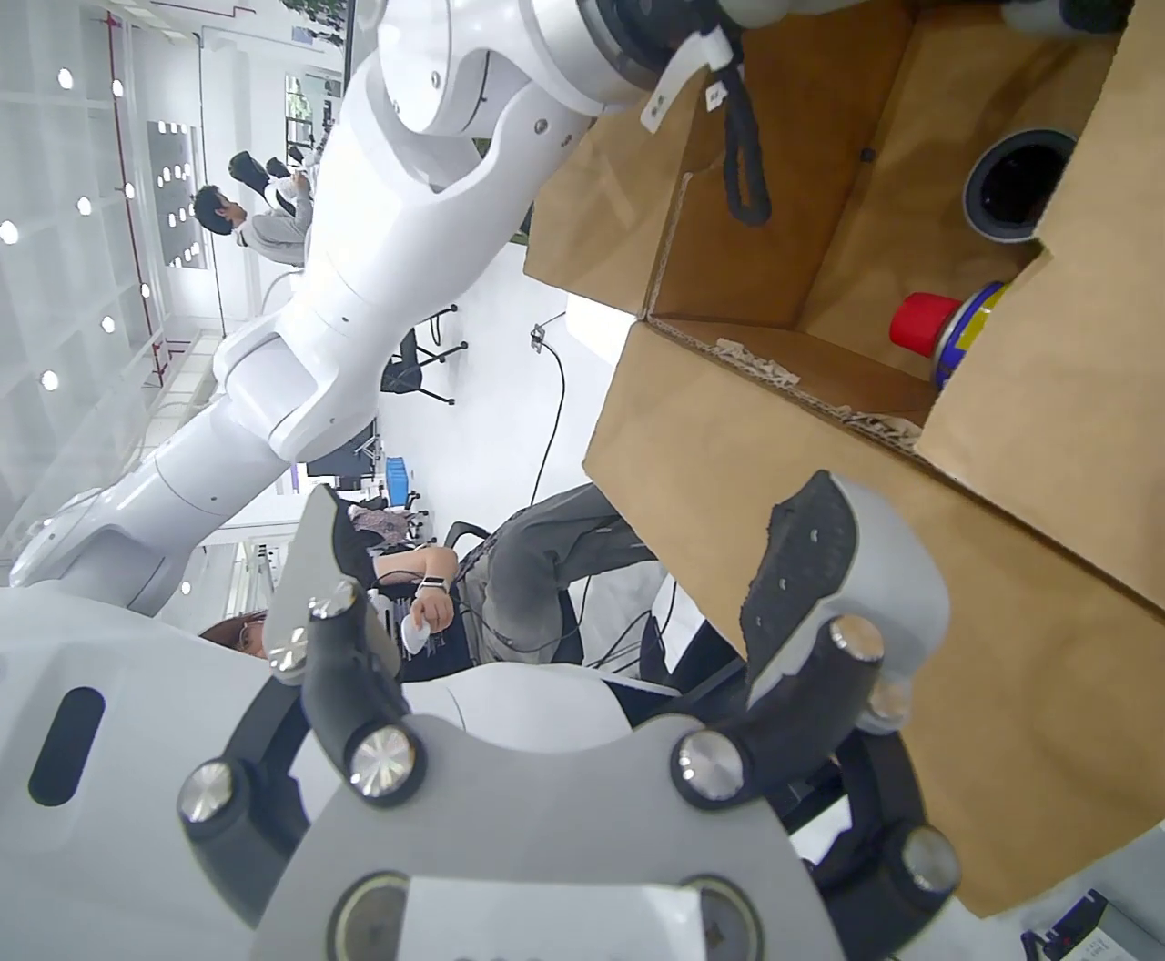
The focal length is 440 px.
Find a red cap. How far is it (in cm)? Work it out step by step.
Pixel: (916, 328)
Endpoints: (905, 347), (936, 295)
Span in pixels = √((936 - 905)² + (347 - 295)²) = 61 px
Physical span ≈ 3.2 cm
Distance from the camera = focal length · physical span / span in pixels = 440 · 3.2 / 61 = 23.1 cm
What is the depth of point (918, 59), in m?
0.25
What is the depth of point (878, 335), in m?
0.29
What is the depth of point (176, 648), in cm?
30.4
